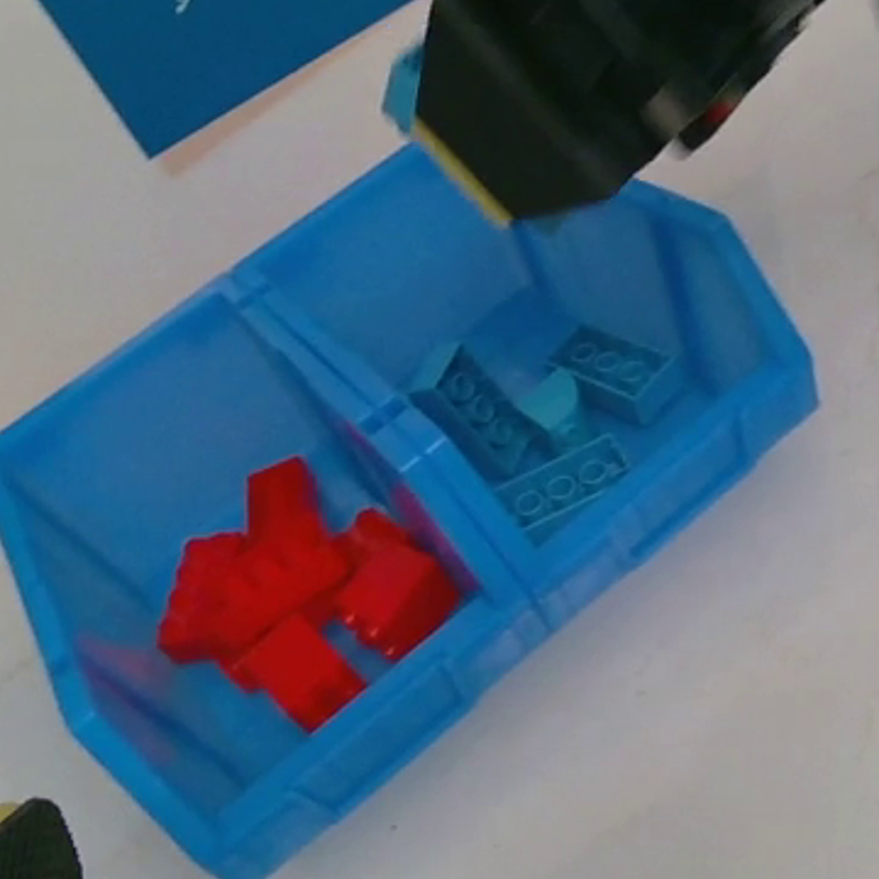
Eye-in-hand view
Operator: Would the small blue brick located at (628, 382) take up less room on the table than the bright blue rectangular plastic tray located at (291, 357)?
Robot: yes
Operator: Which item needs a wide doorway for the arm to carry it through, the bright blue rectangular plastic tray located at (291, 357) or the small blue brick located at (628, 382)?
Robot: the bright blue rectangular plastic tray
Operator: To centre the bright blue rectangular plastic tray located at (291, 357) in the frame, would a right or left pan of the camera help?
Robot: left
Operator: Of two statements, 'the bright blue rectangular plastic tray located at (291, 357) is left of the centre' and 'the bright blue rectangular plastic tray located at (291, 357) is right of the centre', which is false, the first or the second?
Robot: the second
